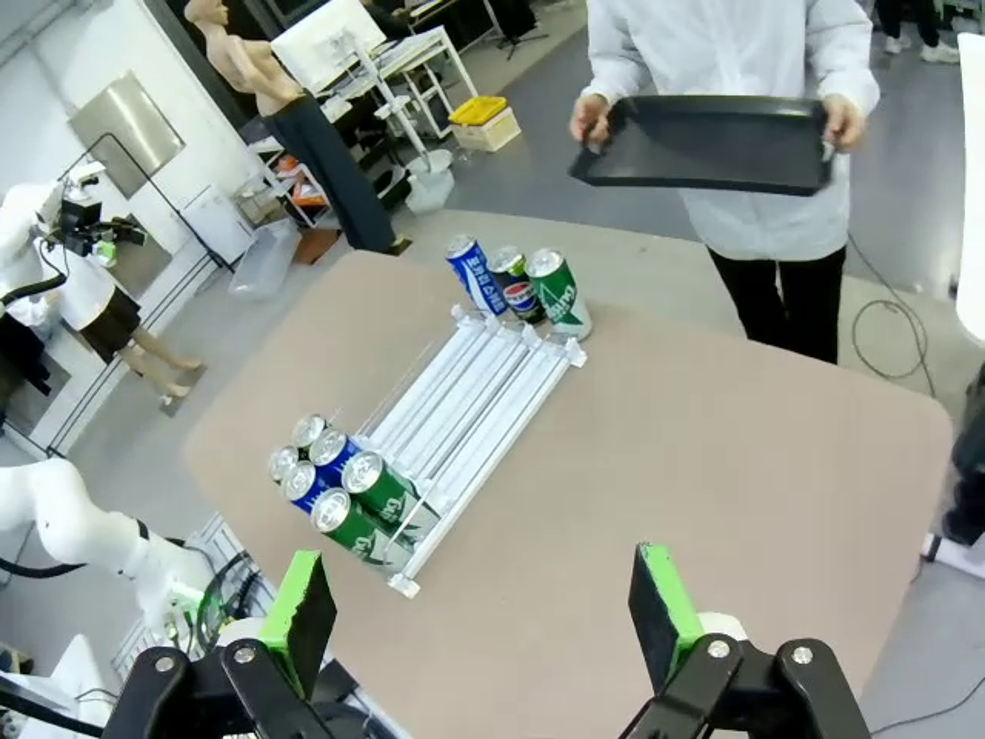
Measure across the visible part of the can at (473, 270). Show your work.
Physical size ≈ 13.9 cm
Edge pixels: (454, 237), (499, 315)
Size in the image = √((499 − 454)² + (315 − 237)²) = 90 px
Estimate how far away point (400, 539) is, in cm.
62.9
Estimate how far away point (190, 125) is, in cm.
359.2
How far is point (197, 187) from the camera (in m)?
3.824
